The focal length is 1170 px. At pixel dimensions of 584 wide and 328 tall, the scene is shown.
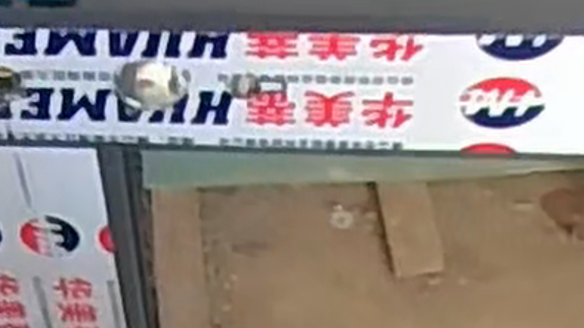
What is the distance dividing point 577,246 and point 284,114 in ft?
2.686

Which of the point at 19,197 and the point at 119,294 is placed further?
the point at 119,294

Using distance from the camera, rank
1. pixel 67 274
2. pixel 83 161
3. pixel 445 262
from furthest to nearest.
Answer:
1. pixel 445 262
2. pixel 67 274
3. pixel 83 161

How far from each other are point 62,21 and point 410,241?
815 millimetres

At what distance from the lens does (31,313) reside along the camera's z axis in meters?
0.471

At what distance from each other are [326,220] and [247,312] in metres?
0.127

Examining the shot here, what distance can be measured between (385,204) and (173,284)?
8.82 inches

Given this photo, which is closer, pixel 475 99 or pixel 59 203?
pixel 475 99

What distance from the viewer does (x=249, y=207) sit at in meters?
1.156

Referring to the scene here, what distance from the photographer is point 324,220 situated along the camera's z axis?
3.779 ft

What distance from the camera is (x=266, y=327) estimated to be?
1.084m

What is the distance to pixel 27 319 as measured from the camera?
0.475 meters

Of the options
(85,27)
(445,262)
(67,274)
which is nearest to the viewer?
(85,27)

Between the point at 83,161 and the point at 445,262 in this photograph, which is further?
the point at 445,262

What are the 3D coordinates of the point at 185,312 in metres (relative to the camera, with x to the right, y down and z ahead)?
(-0.099, 0.139, 1.081)

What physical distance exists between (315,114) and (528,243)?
2.631 ft

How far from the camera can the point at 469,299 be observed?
1098 millimetres

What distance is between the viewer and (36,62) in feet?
1.170

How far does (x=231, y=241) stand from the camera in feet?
3.724

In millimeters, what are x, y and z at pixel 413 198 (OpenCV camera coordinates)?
(117, 35, 1161)

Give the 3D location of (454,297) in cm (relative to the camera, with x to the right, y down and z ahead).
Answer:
(15.0, 12.4, 109.8)

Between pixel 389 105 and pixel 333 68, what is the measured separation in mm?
24

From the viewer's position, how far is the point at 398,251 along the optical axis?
1129 mm
